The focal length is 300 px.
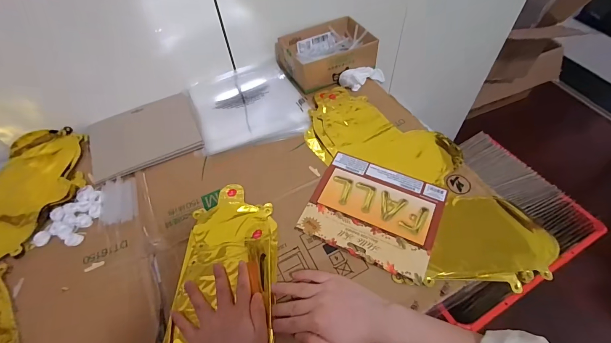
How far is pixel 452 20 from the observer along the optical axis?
1187mm

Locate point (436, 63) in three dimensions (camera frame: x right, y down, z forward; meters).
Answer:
(0.576, -0.474, 1.317)

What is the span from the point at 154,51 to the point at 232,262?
43.8 cm

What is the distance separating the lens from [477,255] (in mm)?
416

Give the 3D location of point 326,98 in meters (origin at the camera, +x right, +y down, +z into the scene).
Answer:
(0.043, -0.150, 0.612)

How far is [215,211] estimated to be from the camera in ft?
1.557

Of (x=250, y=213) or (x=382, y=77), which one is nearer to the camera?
(x=250, y=213)

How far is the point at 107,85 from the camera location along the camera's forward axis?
596 millimetres

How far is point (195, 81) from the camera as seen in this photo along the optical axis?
2.108 ft

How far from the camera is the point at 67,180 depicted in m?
0.524

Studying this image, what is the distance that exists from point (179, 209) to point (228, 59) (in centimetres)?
35.2

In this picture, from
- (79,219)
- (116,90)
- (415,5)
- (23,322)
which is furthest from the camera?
(415,5)

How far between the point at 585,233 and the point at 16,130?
121.6cm

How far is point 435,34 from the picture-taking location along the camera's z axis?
4.118 ft

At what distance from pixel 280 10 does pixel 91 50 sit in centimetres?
40.2

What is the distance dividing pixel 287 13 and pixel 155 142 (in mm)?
429

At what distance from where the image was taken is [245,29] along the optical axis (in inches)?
27.47

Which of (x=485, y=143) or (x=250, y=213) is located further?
(x=485, y=143)

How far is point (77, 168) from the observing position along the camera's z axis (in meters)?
0.565

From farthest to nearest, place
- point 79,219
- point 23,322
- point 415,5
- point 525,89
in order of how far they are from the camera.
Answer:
1. point 525,89
2. point 415,5
3. point 79,219
4. point 23,322

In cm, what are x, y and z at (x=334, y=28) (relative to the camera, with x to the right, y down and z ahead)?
(6.8, -33.3, 69.7)

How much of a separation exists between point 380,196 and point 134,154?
0.473m

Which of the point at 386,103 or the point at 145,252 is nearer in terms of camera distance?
the point at 145,252
